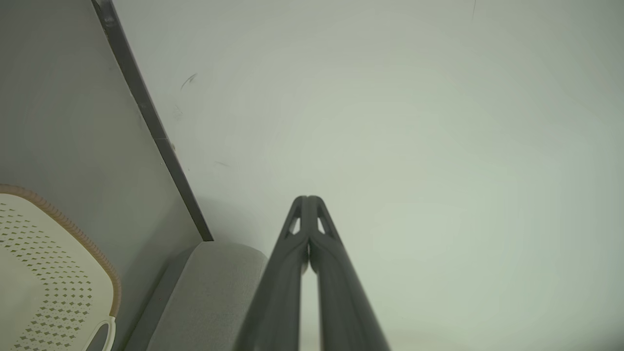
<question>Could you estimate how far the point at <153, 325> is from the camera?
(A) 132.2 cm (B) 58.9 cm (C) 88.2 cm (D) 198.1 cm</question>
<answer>B</answer>
